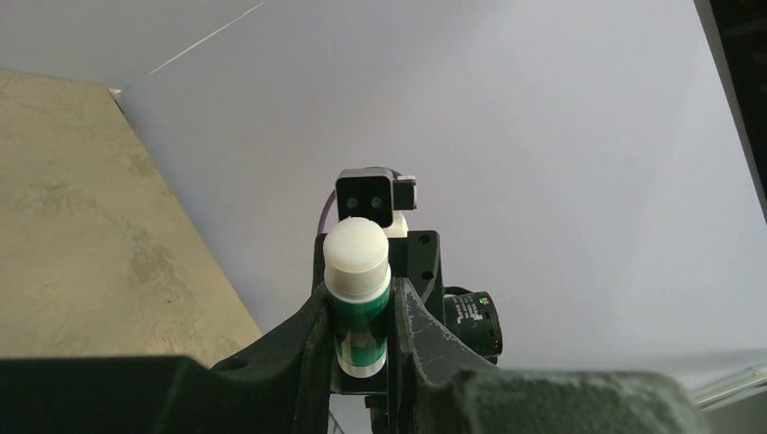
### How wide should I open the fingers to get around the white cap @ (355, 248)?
1.7 cm

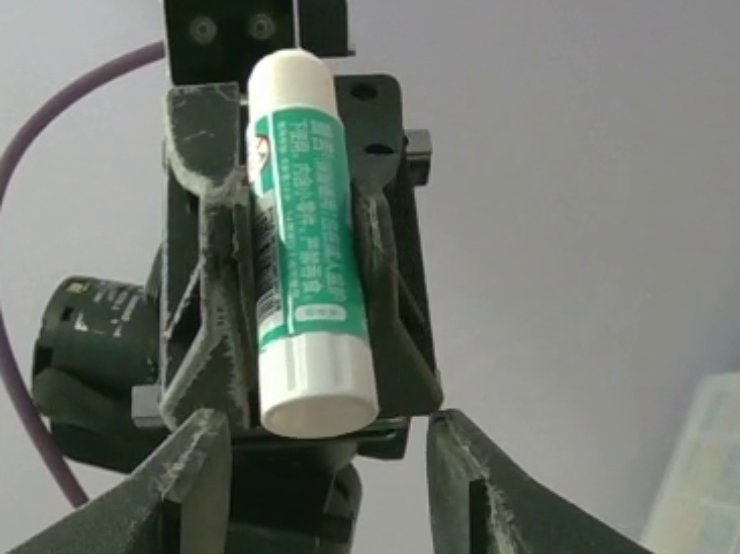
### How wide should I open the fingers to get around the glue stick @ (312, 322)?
1.6 cm

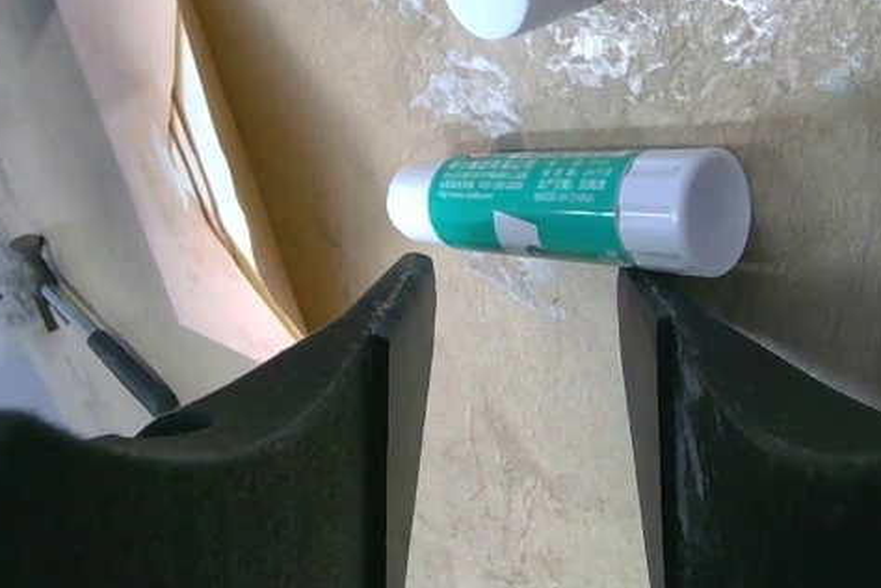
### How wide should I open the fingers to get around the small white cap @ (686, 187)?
2.1 cm

